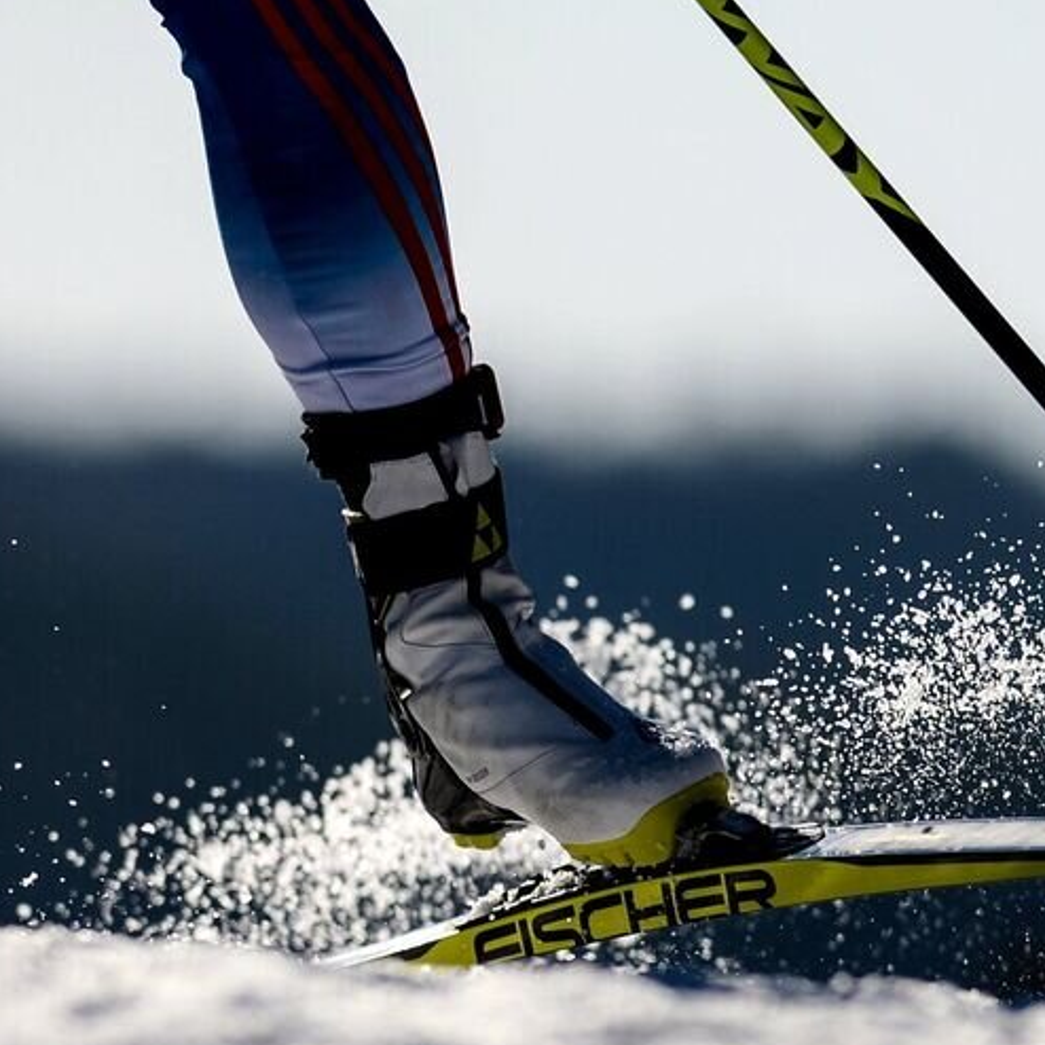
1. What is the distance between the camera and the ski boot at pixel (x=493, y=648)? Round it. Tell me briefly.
Approximately 1.9m.
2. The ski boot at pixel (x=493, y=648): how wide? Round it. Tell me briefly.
Best guess: 0.1m.
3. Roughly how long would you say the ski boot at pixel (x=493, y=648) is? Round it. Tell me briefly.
About 0.3m, I think.
